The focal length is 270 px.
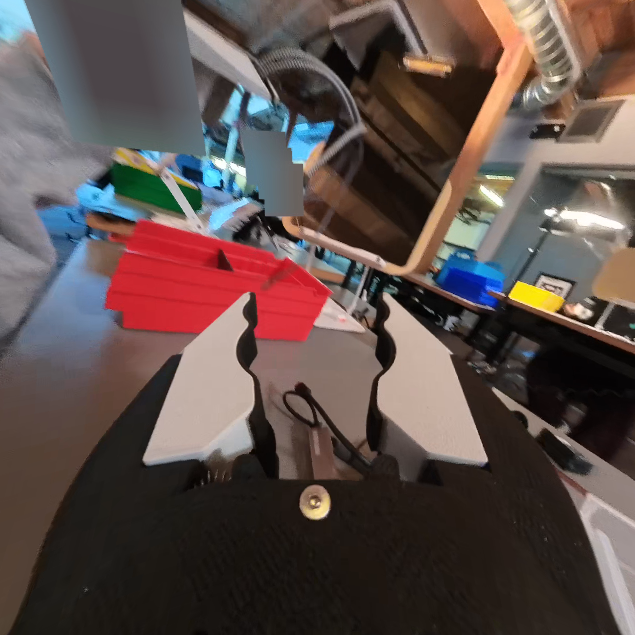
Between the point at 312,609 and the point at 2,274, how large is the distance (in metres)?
0.342

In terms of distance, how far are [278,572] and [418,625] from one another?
0.021 meters

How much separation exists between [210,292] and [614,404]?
207.1 cm

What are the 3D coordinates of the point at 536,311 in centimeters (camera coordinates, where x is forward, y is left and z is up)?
(138.8, -114.2, 3.2)

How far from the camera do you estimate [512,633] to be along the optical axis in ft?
0.120

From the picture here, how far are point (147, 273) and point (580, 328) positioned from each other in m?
1.695

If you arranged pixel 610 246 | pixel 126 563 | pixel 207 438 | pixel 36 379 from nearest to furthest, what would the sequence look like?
1. pixel 126 563
2. pixel 207 438
3. pixel 36 379
4. pixel 610 246

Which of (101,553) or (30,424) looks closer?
(101,553)

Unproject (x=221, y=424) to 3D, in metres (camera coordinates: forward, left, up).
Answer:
(0.068, 0.025, -0.028)

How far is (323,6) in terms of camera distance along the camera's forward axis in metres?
3.529

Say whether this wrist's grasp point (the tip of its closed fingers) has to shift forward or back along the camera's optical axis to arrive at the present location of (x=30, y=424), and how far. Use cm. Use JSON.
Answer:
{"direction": "forward", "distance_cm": 4.0}

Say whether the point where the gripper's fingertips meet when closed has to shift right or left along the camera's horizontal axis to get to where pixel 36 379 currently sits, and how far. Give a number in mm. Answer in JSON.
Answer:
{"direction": "left", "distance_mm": 240}

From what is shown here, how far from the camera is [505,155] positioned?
3566 millimetres

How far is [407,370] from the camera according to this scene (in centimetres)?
8.4

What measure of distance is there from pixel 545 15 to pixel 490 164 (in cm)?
213.0

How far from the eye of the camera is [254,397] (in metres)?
0.076

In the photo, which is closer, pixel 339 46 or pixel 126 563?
pixel 126 563

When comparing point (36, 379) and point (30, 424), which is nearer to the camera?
point (30, 424)

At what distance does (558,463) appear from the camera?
0.386 m

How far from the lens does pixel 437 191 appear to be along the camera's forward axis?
55.7cm

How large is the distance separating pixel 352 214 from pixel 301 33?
556.5 centimetres

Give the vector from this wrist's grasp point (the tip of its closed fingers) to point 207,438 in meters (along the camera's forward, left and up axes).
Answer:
(-0.088, 0.027, -0.043)

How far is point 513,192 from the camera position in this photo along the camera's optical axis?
346.8 cm

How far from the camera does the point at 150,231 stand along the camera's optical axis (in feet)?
1.502

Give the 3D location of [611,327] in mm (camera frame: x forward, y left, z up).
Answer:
(1242, -1368, -45)

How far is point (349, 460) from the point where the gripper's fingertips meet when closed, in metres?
0.190

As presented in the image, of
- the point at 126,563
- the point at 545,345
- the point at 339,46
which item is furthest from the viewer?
the point at 545,345
